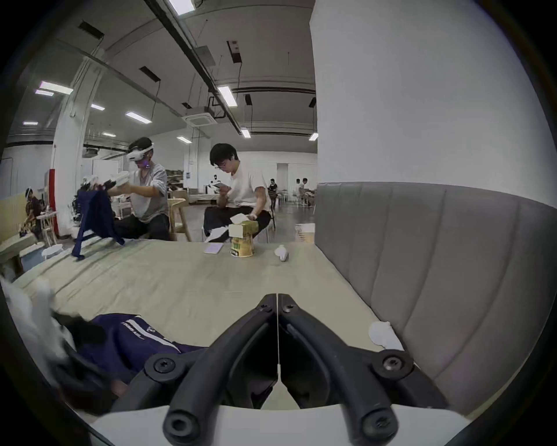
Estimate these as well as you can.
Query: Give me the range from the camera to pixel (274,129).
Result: Estimated at 8387 mm.
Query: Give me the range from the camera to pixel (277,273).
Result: Estimated at 667 mm.
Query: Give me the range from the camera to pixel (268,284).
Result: Estimated at 577 mm.
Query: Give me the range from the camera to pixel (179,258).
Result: Estimated at 732 mm.
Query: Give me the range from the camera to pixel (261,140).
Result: Estimated at 8176 mm.
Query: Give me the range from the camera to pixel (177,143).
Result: Estimated at 7707 mm.
